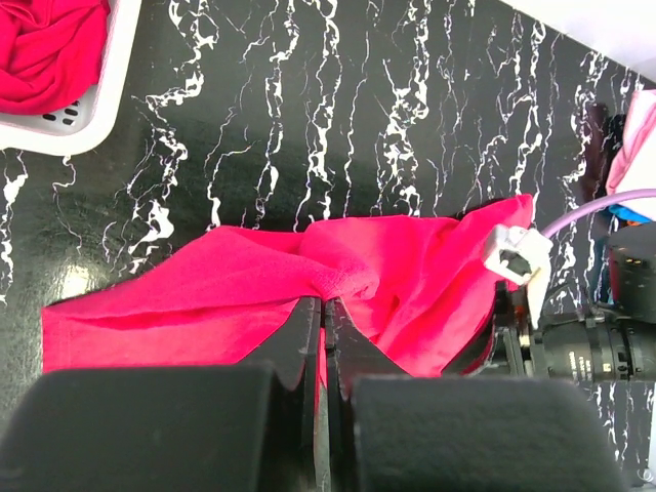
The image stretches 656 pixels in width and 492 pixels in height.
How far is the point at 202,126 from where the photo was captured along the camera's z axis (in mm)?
421

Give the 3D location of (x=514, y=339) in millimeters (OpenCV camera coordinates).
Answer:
(143, 70, 309)

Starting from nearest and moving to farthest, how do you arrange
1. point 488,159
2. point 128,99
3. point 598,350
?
point 598,350, point 128,99, point 488,159

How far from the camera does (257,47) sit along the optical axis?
444mm

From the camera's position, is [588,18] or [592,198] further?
[592,198]

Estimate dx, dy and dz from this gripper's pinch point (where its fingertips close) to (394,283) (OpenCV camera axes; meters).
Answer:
(0.076, 0.019, 0.308)

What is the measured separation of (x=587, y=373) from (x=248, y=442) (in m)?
0.35

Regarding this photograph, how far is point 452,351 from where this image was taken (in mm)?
467

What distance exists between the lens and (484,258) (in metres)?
0.31

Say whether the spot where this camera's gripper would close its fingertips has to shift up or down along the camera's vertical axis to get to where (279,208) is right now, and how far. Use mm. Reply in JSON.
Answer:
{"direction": "up", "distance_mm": 66}

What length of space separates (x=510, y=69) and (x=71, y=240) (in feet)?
2.03

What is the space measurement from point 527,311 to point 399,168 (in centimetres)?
26.2

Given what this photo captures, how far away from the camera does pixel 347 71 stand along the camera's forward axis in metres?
0.49

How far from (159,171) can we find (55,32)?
139mm

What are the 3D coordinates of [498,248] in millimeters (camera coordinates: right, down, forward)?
(128, -1, 302)

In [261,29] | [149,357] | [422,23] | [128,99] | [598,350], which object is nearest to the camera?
[598,350]

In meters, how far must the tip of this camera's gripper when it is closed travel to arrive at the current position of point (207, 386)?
0.12

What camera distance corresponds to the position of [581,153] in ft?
2.14

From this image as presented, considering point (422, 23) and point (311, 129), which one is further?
point (422, 23)

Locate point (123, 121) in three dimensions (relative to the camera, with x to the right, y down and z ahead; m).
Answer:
(-0.204, -0.127, 0.391)

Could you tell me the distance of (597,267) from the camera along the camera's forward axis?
665 mm

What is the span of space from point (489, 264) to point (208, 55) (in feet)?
1.16

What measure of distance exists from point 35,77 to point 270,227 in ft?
0.82

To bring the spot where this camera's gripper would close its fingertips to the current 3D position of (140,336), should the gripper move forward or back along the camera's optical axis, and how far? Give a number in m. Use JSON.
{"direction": "forward", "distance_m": 0.186}

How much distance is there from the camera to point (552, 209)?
0.62 meters

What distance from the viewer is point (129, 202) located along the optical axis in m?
0.39

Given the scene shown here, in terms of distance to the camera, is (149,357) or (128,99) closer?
(149,357)
